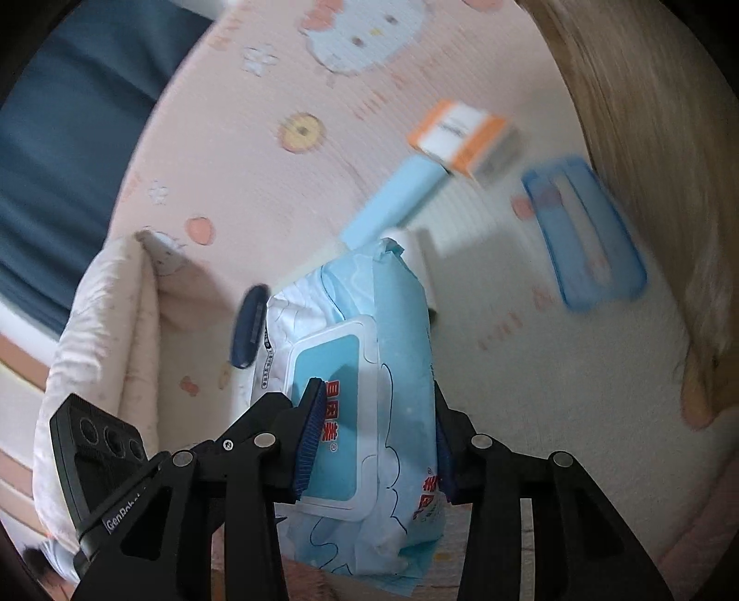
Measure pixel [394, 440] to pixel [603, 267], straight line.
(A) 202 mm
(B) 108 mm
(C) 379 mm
A
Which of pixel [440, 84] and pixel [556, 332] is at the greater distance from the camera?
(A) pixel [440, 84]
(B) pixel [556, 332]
A
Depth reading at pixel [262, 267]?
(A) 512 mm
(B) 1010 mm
A
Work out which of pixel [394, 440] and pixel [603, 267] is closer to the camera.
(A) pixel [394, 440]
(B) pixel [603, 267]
A
